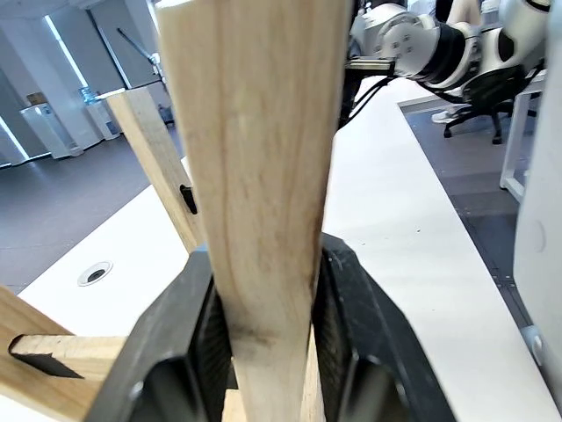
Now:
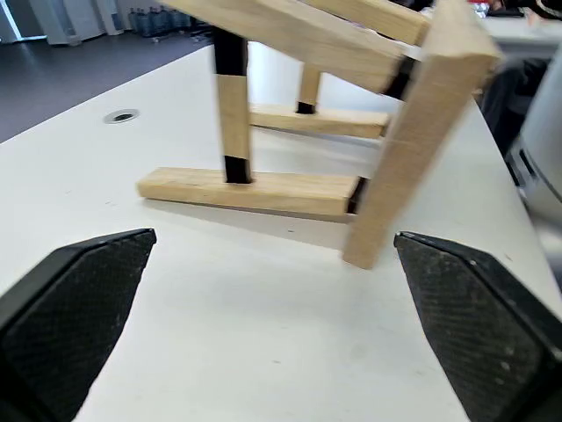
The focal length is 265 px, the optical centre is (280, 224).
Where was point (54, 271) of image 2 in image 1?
on the gripper
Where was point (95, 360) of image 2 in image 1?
on the gripper
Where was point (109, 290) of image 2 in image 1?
on the gripper
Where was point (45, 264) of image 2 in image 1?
on the gripper
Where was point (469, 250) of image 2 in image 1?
on the gripper
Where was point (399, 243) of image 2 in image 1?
on the gripper
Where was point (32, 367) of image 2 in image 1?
on the gripper
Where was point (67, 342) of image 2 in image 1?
on the gripper
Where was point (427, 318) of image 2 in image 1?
on the gripper
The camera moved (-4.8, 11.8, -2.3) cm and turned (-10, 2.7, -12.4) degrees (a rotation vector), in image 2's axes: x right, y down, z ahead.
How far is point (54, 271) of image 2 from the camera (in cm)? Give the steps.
Same point in image 1: it moves with the camera, so can't triangulate
Depth ~ 6.0 cm
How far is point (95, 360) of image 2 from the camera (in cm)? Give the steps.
Same point in image 1: it moves with the camera, so can't triangulate
Depth ~ 7.1 cm
